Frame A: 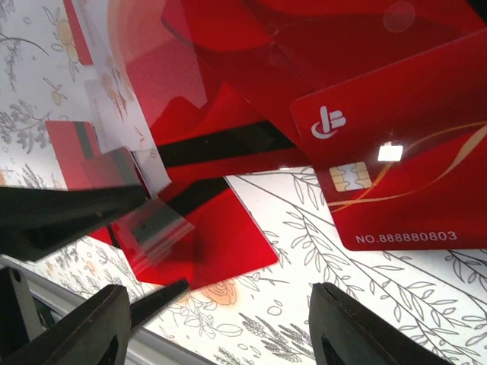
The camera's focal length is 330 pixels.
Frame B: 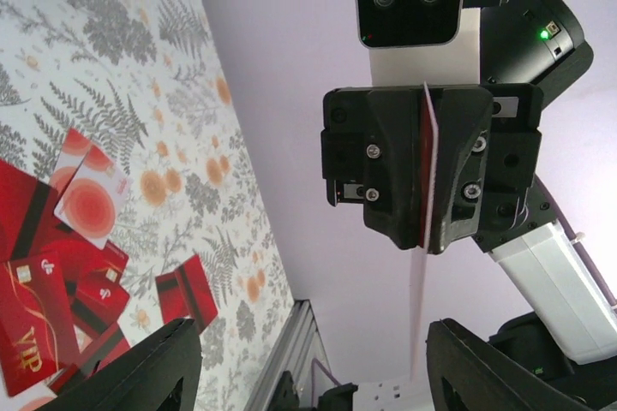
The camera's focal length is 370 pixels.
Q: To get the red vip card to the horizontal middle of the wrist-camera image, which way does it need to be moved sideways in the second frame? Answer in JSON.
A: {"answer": "right"}
